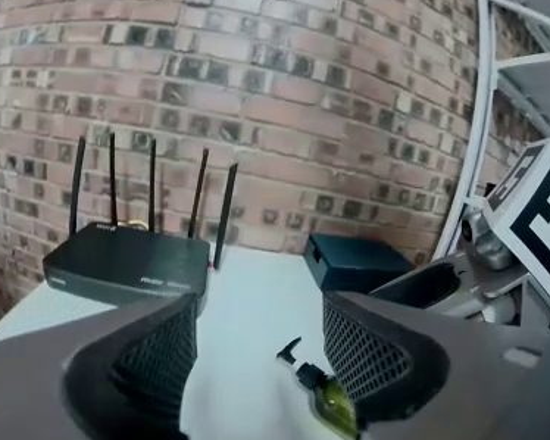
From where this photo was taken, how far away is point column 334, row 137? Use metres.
0.484 m.
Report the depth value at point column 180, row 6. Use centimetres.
32.6 cm.
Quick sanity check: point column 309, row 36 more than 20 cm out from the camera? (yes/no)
Yes.
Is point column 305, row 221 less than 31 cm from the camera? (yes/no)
No.
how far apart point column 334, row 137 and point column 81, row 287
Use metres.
0.554 m.
